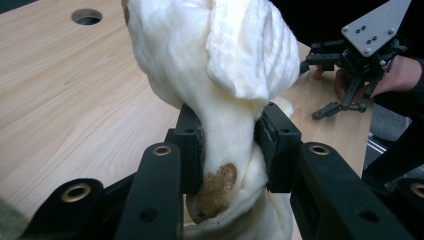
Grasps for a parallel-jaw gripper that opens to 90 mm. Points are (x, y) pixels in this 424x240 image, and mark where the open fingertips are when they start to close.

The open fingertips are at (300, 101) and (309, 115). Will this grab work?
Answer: No

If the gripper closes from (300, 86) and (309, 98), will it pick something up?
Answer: No

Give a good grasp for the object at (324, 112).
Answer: [[317, 106], [328, 126]]

